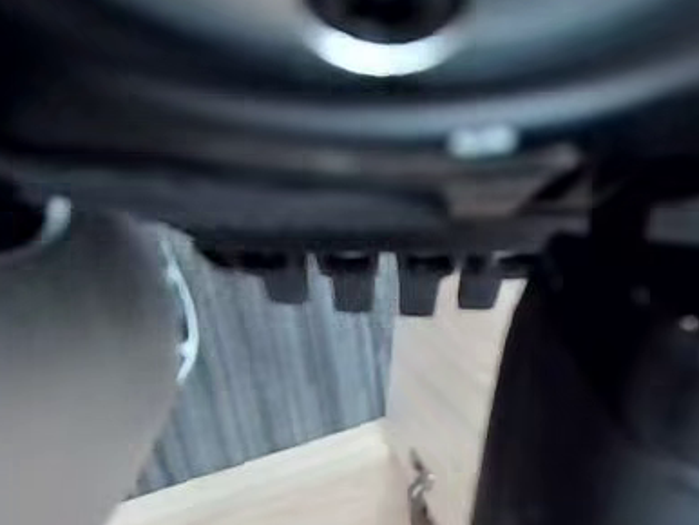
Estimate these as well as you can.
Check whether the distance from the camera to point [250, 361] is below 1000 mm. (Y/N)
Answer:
Y
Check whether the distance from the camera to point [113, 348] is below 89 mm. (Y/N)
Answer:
N
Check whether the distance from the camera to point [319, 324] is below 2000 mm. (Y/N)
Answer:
Y
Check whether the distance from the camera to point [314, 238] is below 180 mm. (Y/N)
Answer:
Y
